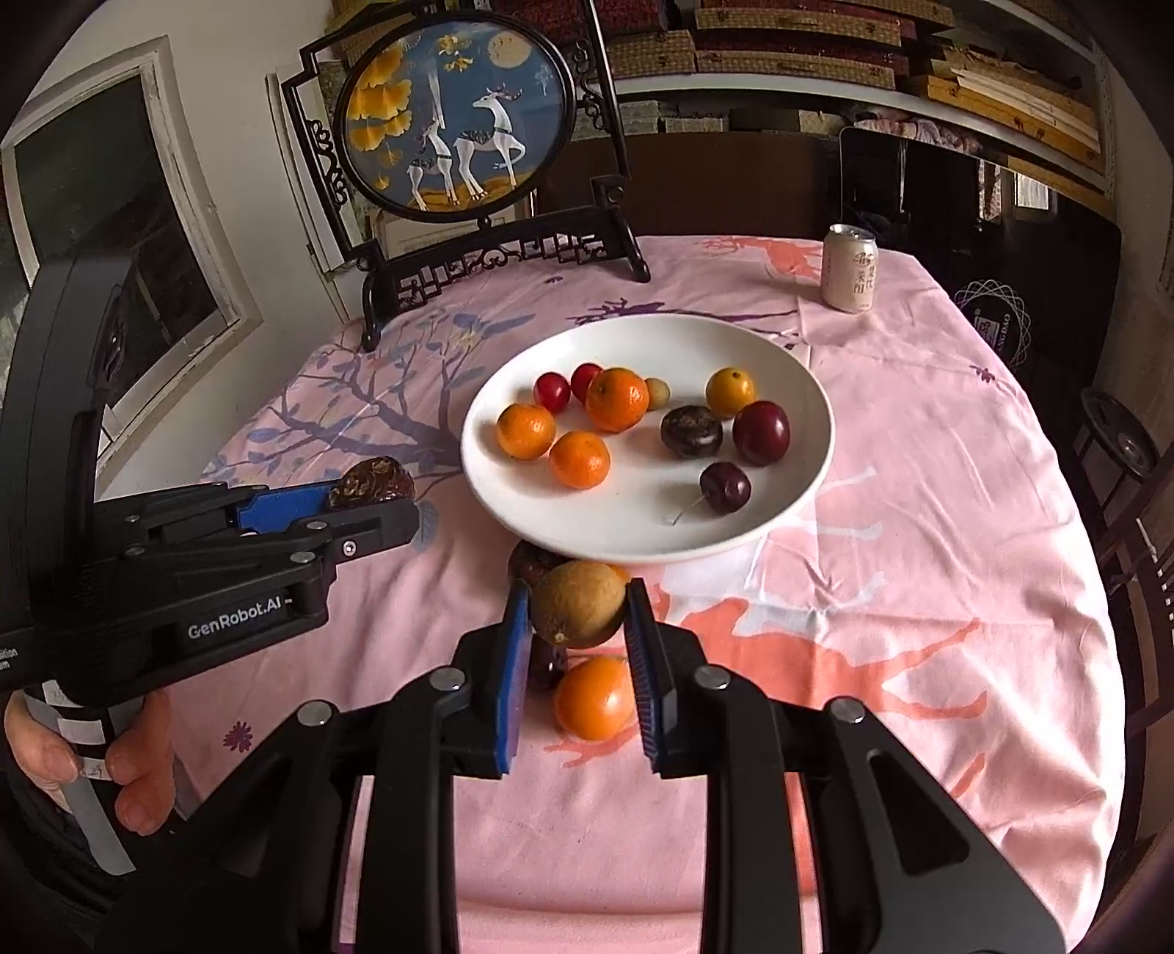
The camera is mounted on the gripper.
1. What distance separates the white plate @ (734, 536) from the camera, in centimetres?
Roughly 21.4 centimetres.
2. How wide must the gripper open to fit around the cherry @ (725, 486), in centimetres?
Roughly 2.7 centimetres.
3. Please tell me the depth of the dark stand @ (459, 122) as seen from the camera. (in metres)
Roughly 0.414 metres.
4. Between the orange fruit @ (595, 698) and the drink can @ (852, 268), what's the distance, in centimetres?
Roughly 46.3 centimetres.
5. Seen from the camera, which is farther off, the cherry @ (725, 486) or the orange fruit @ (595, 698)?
The cherry.
